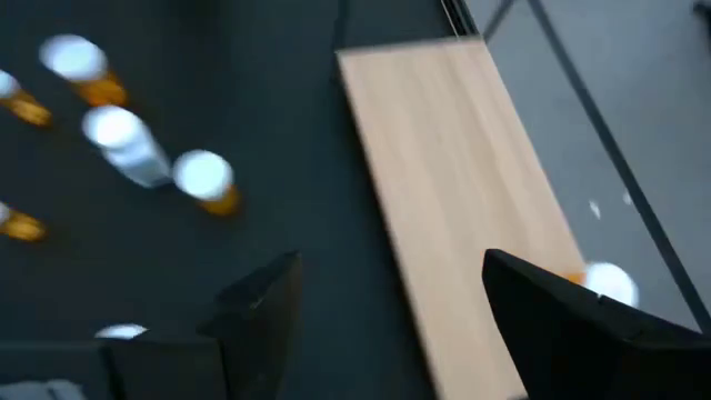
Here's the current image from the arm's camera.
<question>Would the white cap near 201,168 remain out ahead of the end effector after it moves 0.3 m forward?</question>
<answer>Nope</answer>
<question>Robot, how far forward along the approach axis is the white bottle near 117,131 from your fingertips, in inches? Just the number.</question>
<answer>8.8</answer>
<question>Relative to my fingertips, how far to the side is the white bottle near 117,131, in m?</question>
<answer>0.225 left</answer>
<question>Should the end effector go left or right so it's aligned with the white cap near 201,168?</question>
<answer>left</answer>
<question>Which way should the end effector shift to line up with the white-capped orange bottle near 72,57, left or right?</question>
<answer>left</answer>
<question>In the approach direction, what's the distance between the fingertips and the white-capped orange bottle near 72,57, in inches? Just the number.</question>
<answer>11.3</answer>
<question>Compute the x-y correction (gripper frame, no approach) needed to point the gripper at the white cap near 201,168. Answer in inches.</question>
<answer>6.1 left, then 1.3 down</answer>
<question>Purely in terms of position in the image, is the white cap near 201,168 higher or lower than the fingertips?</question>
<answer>Higher</answer>
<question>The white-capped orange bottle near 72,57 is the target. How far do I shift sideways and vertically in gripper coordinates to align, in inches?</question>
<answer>11.6 left, then 2.6 up</answer>
